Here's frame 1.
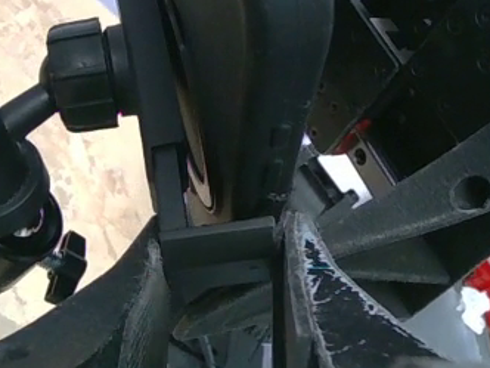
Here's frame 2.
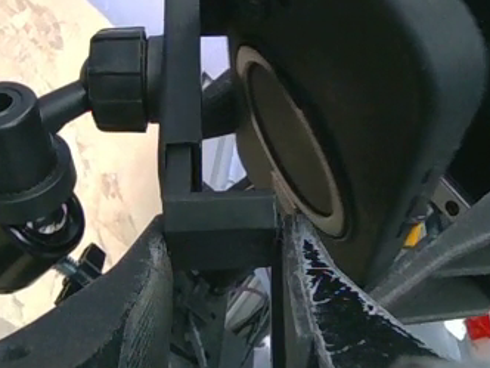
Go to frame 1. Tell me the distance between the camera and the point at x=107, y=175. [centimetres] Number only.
55.7

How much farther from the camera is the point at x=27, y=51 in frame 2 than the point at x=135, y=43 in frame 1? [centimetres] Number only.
42.3

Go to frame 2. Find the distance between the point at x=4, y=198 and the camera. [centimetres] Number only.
17.6

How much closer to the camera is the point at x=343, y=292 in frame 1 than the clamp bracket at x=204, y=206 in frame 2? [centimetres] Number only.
3.0

